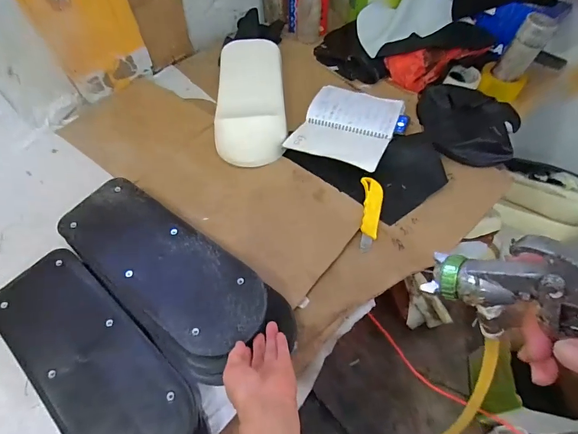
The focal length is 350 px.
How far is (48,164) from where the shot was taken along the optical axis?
802 mm

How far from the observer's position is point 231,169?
77.0cm

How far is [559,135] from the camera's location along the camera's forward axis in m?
1.212

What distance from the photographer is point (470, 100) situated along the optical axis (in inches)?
32.57

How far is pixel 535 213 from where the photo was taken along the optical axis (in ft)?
3.898

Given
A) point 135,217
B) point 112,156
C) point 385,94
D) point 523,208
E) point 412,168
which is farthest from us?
point 523,208

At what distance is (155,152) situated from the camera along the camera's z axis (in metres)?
0.810

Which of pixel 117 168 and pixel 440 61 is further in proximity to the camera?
pixel 440 61

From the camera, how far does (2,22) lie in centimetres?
69.5

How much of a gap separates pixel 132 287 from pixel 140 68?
0.621m

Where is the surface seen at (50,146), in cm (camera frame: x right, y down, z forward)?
(-55.9, -16.4, 82.8)

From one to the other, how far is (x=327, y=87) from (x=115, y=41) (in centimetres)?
52.3

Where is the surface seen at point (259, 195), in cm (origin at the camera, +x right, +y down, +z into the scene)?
(-6.1, -4.5, 73.6)

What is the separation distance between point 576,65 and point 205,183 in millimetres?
1146

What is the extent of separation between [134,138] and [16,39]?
0.284m

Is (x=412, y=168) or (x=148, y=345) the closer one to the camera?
(x=148, y=345)

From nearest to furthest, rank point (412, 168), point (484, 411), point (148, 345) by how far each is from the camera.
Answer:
point (148, 345) < point (412, 168) < point (484, 411)

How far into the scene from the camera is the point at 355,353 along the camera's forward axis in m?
1.196

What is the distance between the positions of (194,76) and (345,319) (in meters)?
0.739

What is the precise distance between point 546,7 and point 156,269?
3.474 ft

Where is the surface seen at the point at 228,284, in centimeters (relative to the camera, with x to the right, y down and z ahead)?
(-9.6, 10.7, 56.0)

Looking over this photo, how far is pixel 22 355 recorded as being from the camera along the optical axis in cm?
54.3

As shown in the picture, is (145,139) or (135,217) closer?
(135,217)
